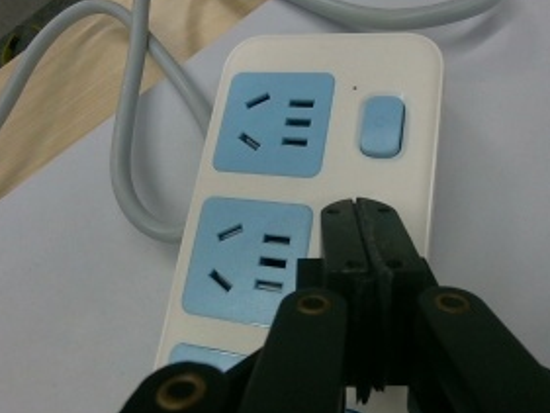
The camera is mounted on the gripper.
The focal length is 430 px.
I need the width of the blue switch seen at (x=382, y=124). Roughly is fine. About 1cm.
